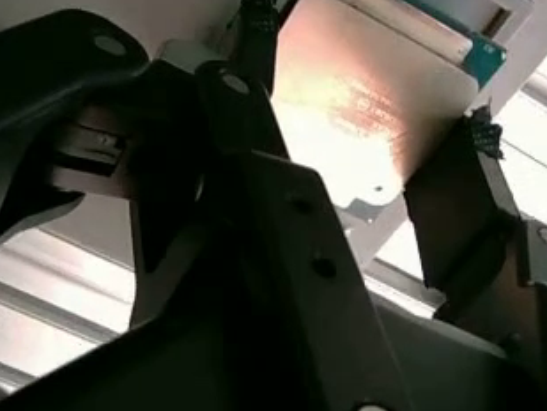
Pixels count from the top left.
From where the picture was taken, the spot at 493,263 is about 122 mm away.
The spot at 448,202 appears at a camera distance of 140 mm.
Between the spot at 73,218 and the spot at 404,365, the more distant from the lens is the spot at 73,218.
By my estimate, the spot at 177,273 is 95 mm from the camera.
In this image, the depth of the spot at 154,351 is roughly 72 mm.
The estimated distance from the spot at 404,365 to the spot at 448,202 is 65 mm.
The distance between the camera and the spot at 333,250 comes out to 83 mm.
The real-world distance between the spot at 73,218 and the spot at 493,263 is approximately 139 mm.
